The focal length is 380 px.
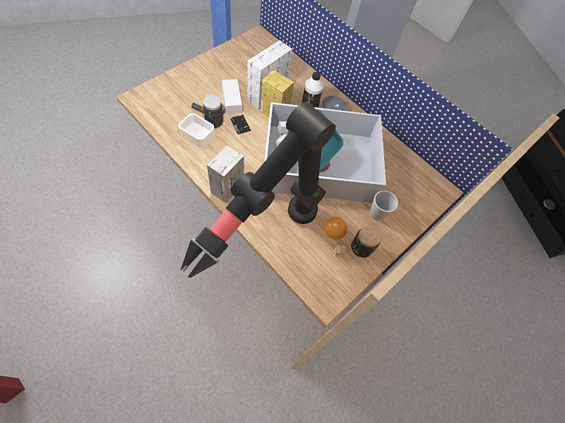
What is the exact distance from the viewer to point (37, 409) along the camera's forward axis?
1.760 m

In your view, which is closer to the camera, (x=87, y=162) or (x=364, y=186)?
(x=364, y=186)

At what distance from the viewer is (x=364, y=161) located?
4.642 feet

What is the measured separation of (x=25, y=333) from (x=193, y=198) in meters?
1.108

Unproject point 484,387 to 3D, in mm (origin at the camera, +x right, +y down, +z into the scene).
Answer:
(1056, 923, 1988)

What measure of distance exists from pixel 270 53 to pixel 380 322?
4.951 ft

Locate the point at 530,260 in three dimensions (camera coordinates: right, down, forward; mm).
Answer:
(1542, 306, 2365)

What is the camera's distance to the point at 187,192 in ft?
7.768

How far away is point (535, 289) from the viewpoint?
227.7 cm

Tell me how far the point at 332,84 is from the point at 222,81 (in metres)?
0.465

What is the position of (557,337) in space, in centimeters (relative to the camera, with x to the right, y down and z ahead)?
(155.8, 71.4, 215.1)

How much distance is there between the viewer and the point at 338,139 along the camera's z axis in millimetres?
1312

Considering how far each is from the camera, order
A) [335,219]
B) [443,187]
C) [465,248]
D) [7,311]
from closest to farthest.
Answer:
[335,219], [443,187], [7,311], [465,248]

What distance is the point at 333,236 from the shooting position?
1.210 metres

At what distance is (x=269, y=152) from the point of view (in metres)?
1.393

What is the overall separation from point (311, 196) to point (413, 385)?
138.9cm

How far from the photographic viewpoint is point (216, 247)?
90.0 centimetres

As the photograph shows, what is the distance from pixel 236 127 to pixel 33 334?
59.18 inches

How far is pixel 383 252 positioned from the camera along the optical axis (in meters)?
1.251

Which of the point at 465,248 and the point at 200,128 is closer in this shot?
the point at 200,128

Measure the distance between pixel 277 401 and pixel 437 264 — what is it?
1.219 metres

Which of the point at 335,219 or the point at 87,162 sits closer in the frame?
the point at 335,219

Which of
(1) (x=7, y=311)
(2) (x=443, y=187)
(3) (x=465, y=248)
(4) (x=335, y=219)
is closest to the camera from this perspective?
(4) (x=335, y=219)
